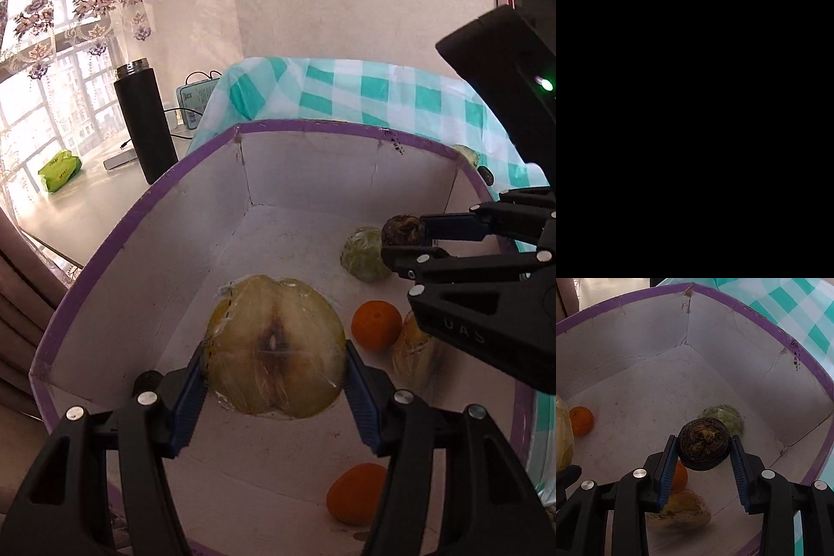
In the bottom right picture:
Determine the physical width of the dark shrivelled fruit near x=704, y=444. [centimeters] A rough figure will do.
About 3 cm.

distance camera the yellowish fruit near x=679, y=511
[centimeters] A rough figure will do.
About 11 cm.

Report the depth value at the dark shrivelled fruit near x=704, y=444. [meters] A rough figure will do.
About 0.11 m.

